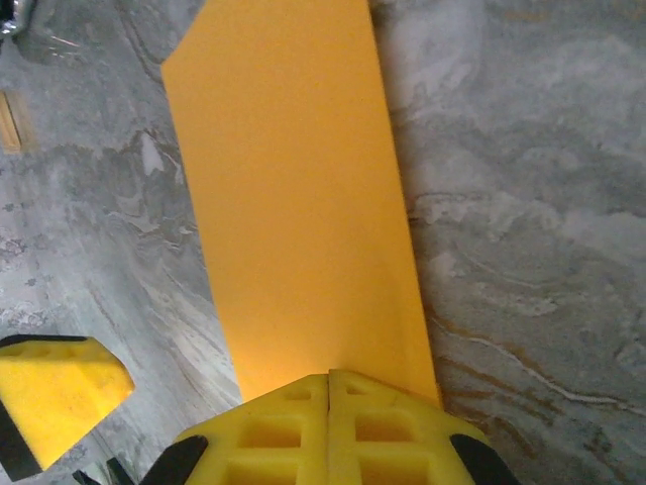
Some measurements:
The distance between the lens and the spot at pixel (187, 337) is 188 mm.
In this image, the depth of the spot at pixel (436, 234) is roughly 75 mm.
From the viewpoint of this photo, the spot at pixel (304, 183) is 98 mm away.
As for the spot at pixel (621, 378) and the spot at pixel (230, 180), the farther away is the spot at pixel (230, 180).
From the viewpoint of this photo, the spot at pixel (506, 358) is 71 mm away.
The estimated distance from the spot at pixel (506, 358) to the spot at pixel (304, 183) is 58 mm.
The spot at pixel (107, 273) appears at a camera distance of 274 mm.
